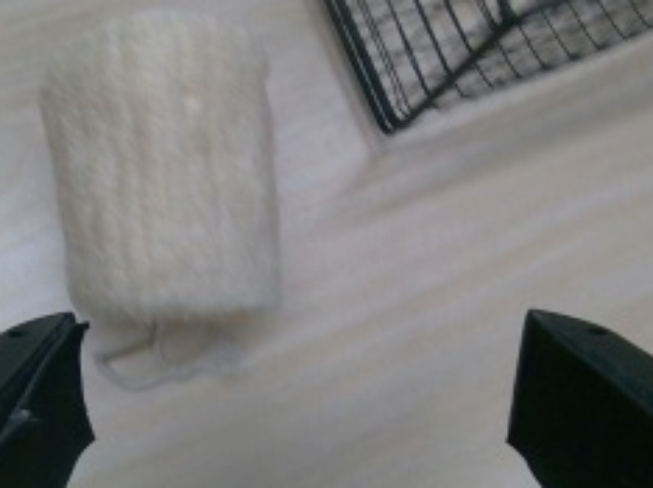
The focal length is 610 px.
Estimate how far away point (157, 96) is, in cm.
14.8
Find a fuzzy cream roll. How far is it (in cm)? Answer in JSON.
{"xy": [154, 101], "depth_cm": 14.8}
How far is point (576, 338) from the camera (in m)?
0.09
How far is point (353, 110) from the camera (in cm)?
22.4
